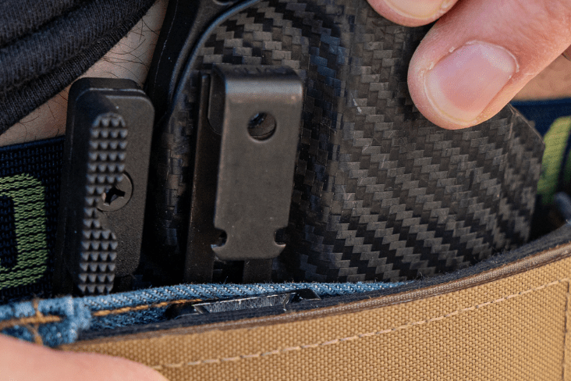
Does the metal belt clip measure less than 40 mm from side to side?
yes
How wide is the textured clip panel at column 103, row 186, so I know how far to open the claw? Roughly is fine. Tell me briefly.
That'd be about 14 mm.
what length is the textured clip panel at column 103, row 186
Roughly is fine. Tell me briefly.
Roughly 37 mm at its longest.
